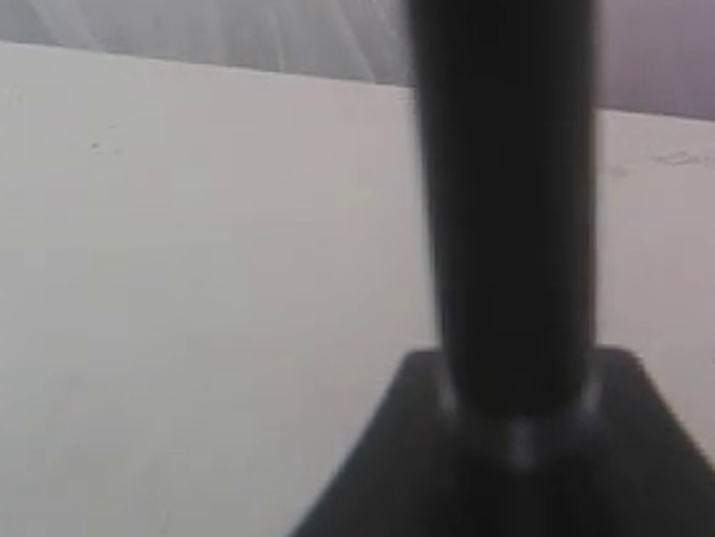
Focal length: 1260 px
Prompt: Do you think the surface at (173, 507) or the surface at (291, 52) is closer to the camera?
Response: The surface at (173, 507), by the look of it.

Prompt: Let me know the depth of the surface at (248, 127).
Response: Roughly 72.7 cm from the viewpoint.

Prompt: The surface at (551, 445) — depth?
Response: Estimated at 9.4 cm.

